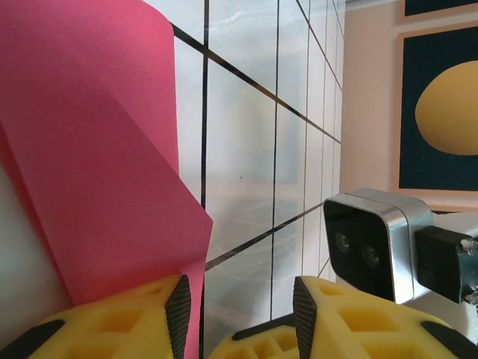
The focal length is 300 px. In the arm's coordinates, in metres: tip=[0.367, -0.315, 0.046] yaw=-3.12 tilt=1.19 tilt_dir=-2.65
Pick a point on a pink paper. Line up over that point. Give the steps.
Pink paper: pixel (96, 149)
Going straight down, the gripper lands at: (162, 274)
Error right in the picture: about -0.026 m
Error up in the picture: about 0.044 m
Picture right, in the arm's axes = (cos(yaw), sin(yaw)) = (cos(-3.12), sin(-3.12)) = (-1.000, -0.022)
Picture up, in the arm's axes = (-sin(yaw), cos(yaw)) = (0.022, -1.000)
Move = error right * picture right + error up * picture up = -0.026 * (-1.000, -0.022) + 0.044 * (0.022, -1.000) = (0.027, -0.043) m
Goal = tip + move = (0.367, -0.315) + (0.027, -0.043) = (0.394, -0.358) m
Length of the move = sqrt(0.027^2 + (-0.043)^2) = 0.051 m
Already lined up (within 0.02 m)? 0.051 >= 0.02, so no
